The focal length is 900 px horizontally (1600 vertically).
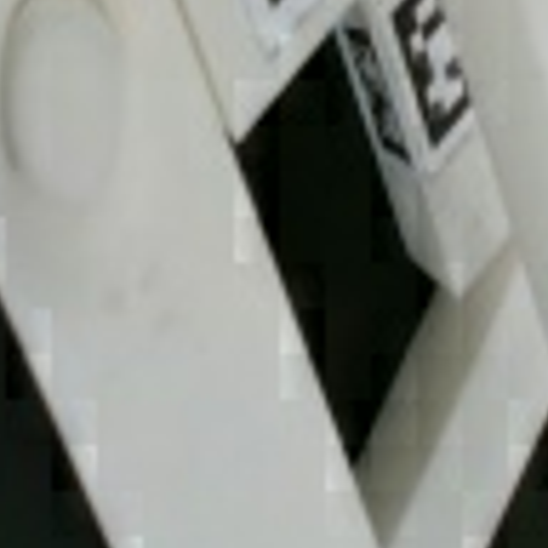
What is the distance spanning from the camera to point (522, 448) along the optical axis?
0.211 metres

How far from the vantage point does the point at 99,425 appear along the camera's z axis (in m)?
0.116

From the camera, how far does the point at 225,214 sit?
0.384ft

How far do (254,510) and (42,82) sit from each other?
0.043m

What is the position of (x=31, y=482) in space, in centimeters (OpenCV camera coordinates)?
(-5.8, 2.8, 21.7)

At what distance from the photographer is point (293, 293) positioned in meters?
0.221

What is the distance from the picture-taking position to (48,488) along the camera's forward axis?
0.218 m

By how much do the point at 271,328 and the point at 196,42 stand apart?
0.023 m

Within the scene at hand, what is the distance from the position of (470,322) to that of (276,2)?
0.361 ft

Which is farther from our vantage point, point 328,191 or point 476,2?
point 328,191

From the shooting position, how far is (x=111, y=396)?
0.116 metres

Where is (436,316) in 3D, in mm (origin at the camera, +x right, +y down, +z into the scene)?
(41, 6, 224)

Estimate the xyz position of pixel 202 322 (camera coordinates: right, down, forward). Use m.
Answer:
(-0.009, 0.004, 0.118)

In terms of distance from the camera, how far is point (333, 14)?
0.388ft

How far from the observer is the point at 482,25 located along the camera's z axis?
0.433 ft

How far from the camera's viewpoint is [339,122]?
220 millimetres
